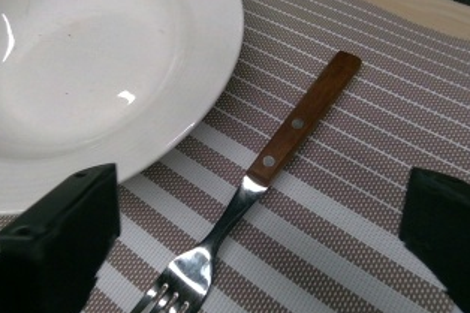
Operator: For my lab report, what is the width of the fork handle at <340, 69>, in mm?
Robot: About 15 mm.
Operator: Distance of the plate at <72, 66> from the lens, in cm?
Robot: About 21.3 cm.
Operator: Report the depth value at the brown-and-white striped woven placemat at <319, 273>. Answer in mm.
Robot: About 153 mm.
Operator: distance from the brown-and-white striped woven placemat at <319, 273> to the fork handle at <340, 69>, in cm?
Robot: About 11.5 cm.
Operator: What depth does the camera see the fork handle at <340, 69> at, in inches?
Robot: About 7.5 in.
